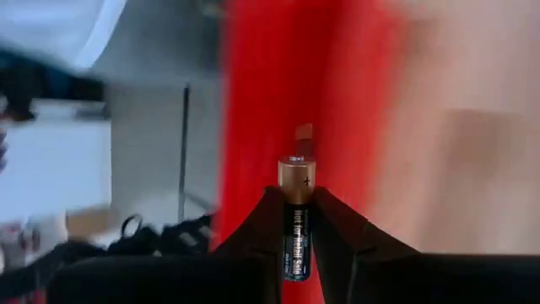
How far does the camera sit from the spot at (324, 290)? Answer: 82 mm
Relative to the camera, is the black-and-copper battery near (295, 221) farther off than the spot at (342, 264)? Answer: yes
Is the spot at (40, 146) nearer than 1100 mm to the camera or not? Answer: no
Please estimate how far the spot at (432, 181) lies from the black-and-copper battery near (295, 221). Answer: 167 mm
is the spot at (313, 203) behind the spot at (432, 181) depth-wise Answer: no
What distance separates the spot at (477, 106) from the camera? Answer: 194 mm
What is the Euclidean distance between the spot at (477, 106) and the spot at (40, 146)? Answer: 2373 mm
